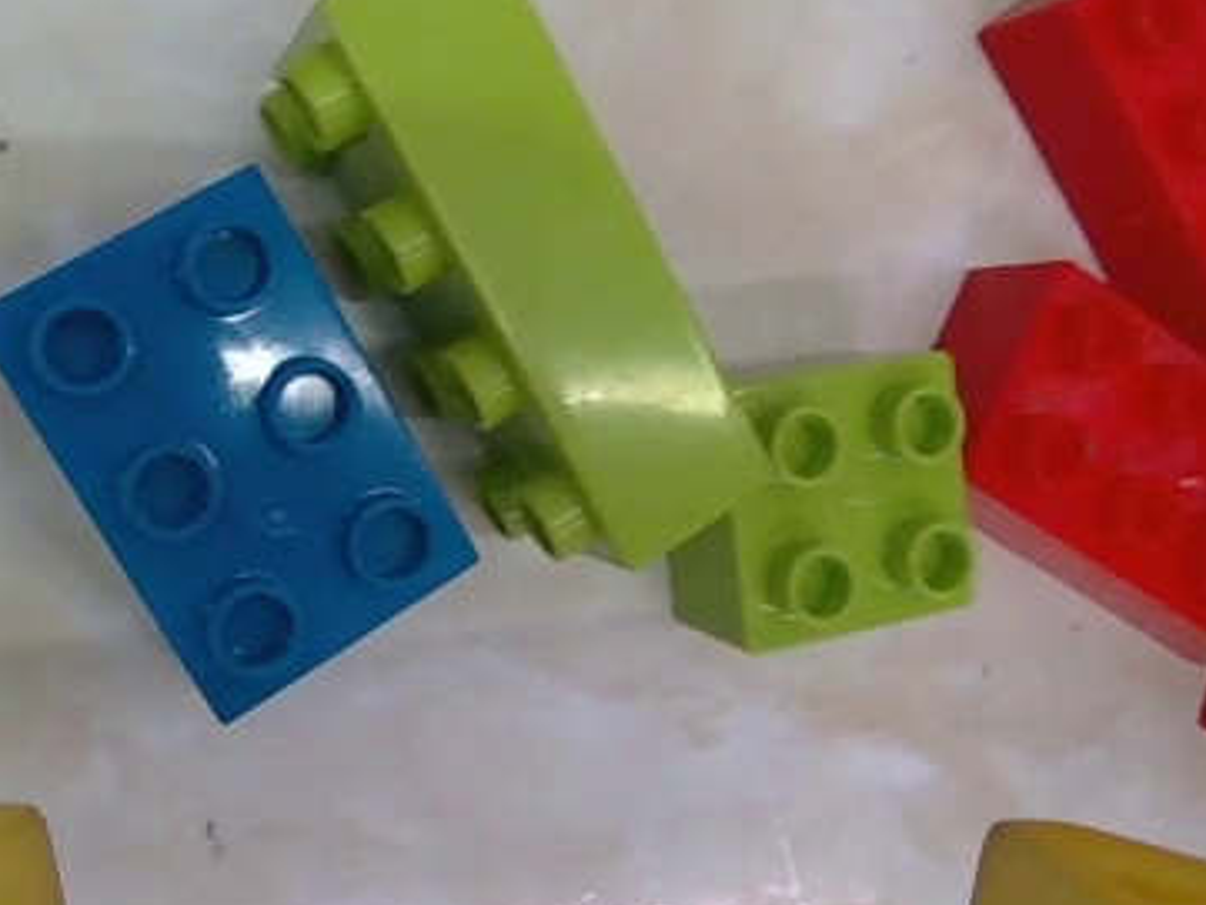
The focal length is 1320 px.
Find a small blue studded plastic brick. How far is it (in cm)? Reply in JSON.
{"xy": [188, 375], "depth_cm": 12.8}
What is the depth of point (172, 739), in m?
0.15
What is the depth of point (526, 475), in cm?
13.8
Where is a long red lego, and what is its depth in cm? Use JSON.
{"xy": [1170, 81], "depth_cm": 16.7}
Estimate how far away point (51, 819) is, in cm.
14.5
